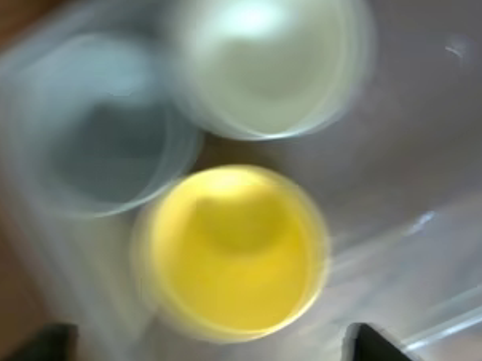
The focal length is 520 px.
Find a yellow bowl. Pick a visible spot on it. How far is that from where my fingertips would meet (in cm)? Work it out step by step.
Where the fingertips would meet: pixel (194, 350), depth ≈ 9.5 cm
Yellow bowl: pixel (233, 232), depth ≈ 25.6 cm
Ahead = object depth − fingertip depth = 25.6 − 9.5 = 16.1 cm
Right of the fingertips ≈ 1.8 cm
Down from the fingertips ≈ -0.1 cm
Distance = √(ahead² + right² + down²) = √(16.1² + 1.8² + (-0.1)²) = 16.2 cm
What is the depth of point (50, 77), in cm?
22.4
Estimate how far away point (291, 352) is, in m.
0.318
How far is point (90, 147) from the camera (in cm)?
27.3
